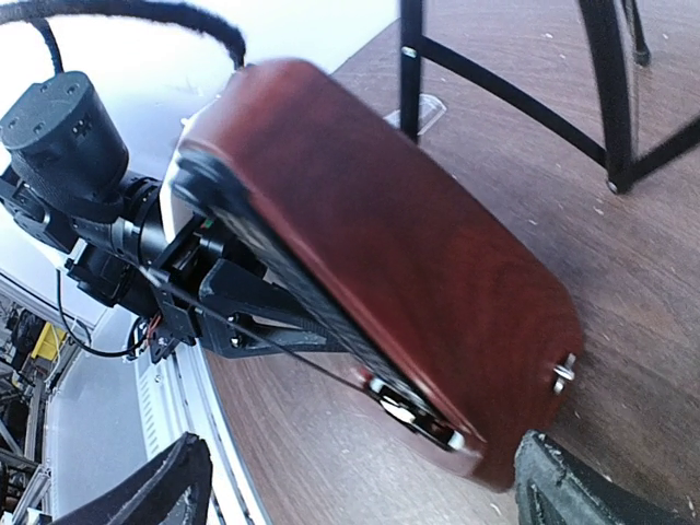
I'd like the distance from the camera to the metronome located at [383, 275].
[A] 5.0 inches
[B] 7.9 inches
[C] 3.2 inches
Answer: [C]
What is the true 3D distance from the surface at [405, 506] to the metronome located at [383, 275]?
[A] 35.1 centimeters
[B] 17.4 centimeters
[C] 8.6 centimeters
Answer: [B]
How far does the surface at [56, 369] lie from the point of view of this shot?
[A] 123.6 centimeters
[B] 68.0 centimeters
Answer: [B]
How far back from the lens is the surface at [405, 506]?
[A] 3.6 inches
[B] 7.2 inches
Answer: [B]
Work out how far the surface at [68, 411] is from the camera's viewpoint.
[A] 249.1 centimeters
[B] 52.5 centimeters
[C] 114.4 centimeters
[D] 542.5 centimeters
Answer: [B]
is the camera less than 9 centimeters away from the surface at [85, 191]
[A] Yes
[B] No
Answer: [B]
